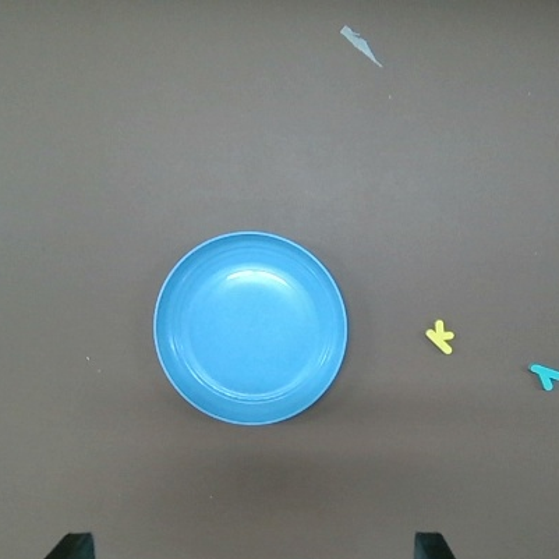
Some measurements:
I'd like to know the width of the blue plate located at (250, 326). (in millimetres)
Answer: 195 mm
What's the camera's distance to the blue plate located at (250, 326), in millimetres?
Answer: 567 mm
